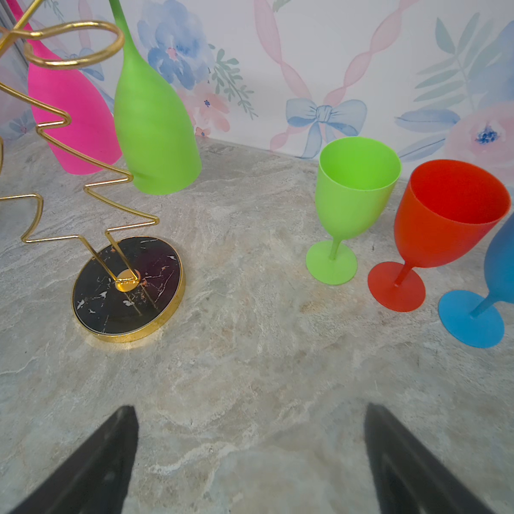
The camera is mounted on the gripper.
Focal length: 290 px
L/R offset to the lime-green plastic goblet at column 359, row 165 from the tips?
Maybe 13.0 cm right.
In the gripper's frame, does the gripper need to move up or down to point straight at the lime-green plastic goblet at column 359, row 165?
Move up.
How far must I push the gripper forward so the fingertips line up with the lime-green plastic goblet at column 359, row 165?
27.8 cm along the approach axis.
